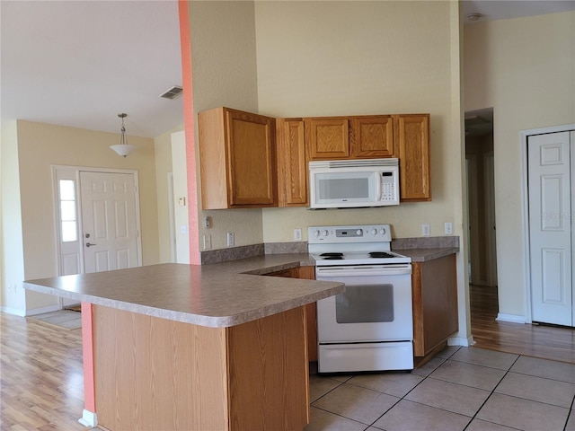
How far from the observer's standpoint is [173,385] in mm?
1831

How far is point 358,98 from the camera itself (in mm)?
3549

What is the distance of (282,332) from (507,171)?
3.31 metres

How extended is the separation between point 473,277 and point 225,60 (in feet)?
15.9

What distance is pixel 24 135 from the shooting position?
5.18 meters

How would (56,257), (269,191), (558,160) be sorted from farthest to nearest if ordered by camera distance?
(56,257) → (558,160) → (269,191)

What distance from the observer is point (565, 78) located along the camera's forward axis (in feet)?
12.3

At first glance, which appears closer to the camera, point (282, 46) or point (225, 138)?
point (225, 138)

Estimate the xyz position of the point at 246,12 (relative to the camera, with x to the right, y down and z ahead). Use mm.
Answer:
(-350, -1743, 3424)

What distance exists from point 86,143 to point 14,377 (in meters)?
3.60

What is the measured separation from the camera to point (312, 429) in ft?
7.28

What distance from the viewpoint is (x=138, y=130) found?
20.4ft

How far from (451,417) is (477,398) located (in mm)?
329

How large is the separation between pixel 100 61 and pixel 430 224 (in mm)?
3664

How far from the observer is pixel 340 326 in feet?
9.36

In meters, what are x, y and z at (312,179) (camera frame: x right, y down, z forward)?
(0.20, -0.29, 3.18)

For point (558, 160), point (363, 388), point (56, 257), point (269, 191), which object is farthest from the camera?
point (56, 257)

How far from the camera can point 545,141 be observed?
153 inches

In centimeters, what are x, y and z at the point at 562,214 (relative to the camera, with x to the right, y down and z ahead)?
(265, -1, 385)

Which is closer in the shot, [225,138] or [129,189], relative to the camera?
[225,138]

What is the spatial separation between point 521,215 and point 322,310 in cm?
251

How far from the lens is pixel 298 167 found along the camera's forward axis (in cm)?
325
